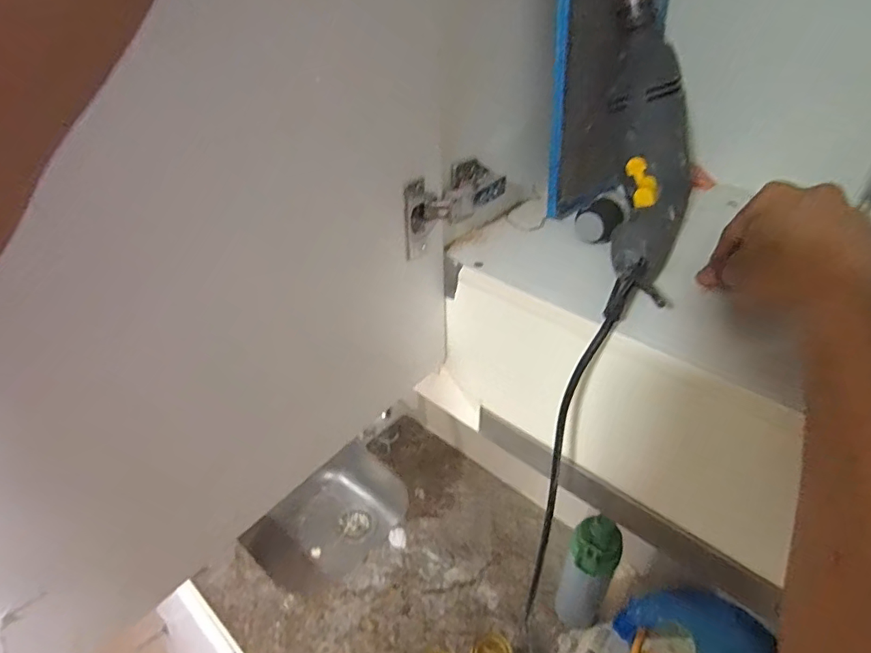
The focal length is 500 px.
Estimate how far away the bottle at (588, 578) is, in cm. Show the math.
Endpoints: (606, 517), (569, 628)
Physical size: about 19.9 cm
Size in the image = sqrt((606 - 569)^2 + (628 - 517)^2) = 117 px
Distance = focal length * physical size / size in the image = 500 * 19.9 / 117 = 85.0 cm
